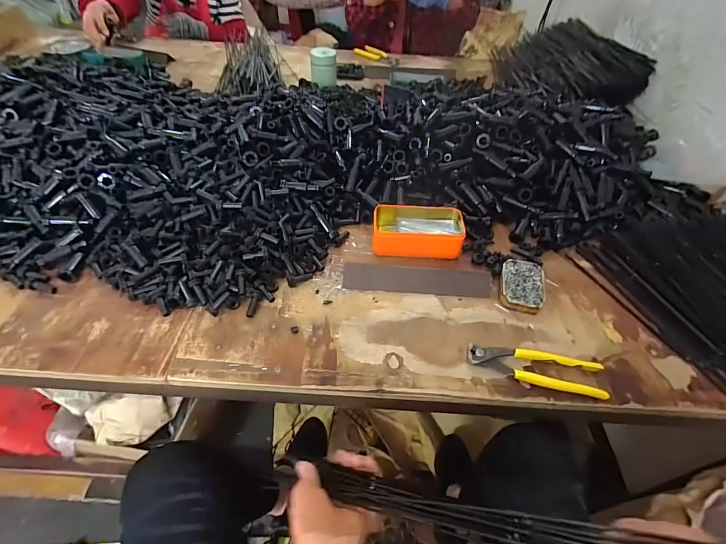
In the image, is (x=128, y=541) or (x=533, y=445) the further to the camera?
(x=533, y=445)

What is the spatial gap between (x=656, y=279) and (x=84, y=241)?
2.807 ft

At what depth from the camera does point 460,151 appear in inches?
25.81

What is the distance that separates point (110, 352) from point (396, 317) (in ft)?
1.22

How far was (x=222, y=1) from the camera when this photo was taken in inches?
50.65

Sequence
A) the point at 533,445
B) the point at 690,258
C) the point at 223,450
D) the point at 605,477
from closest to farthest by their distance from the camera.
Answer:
the point at 533,445, the point at 690,258, the point at 605,477, the point at 223,450

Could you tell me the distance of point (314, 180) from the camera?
25.87 inches

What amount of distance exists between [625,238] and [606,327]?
0.17 metres

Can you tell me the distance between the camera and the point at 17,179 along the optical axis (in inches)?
24.67

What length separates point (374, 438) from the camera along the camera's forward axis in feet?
3.54

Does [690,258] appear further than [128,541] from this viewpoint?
Yes

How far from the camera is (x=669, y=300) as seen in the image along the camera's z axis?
52.3 centimetres

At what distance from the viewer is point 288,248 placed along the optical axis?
568 mm

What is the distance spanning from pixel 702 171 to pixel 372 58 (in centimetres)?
88.0

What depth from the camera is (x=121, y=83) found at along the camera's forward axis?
0.83m

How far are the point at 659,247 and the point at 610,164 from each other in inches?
7.53

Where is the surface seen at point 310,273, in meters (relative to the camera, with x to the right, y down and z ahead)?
(-0.078, 0.003, 0.556)

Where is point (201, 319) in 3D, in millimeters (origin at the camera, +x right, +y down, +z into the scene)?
(-220, 64, 503)

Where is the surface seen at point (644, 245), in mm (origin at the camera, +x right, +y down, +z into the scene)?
(435, -41, 570)

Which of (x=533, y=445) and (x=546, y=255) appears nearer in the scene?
(x=533, y=445)

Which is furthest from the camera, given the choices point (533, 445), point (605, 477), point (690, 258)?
point (605, 477)

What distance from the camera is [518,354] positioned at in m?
0.48

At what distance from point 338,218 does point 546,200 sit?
382mm
